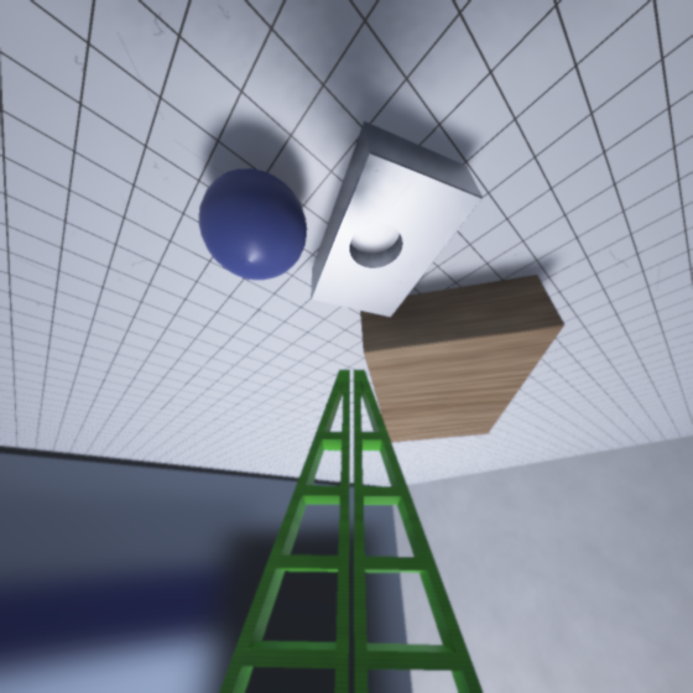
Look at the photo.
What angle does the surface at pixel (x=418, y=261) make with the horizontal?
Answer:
0 deg
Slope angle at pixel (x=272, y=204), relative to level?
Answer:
65 deg
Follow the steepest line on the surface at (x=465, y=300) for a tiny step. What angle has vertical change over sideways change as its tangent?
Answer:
90 deg
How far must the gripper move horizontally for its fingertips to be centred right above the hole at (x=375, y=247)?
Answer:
0.014 metres
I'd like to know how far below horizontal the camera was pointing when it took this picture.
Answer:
33 deg
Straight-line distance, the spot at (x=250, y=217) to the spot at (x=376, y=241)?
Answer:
0.061 metres
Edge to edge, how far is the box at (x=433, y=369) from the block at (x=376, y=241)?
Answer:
0.010 metres
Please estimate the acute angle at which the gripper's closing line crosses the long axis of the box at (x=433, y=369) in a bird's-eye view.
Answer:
79 deg
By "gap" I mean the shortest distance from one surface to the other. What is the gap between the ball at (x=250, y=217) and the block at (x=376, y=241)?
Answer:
0.011 metres
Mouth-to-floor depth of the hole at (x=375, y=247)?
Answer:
0.011 metres
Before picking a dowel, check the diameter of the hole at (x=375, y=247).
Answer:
0.024 metres
